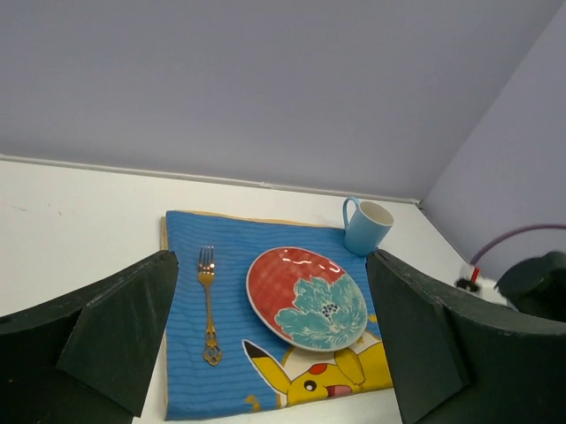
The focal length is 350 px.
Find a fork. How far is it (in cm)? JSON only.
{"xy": [209, 304], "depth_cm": 52.4}
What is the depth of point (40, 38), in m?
0.549
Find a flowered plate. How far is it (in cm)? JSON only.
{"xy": [306, 298], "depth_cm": 59.4}
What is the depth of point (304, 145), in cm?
83.4
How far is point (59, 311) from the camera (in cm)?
8.2
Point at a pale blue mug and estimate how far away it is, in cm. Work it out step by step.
Pixel: (364, 227)
Endpoints: (349, 251), (373, 203)
Size in the image = √((373 − 349)² + (251 − 203)²) = 54 px
Physical size ≈ 11.6 cm
Distance from the camera = focal length × physical size / size in the image = 350 × 11.6 / 54 = 75.2 cm
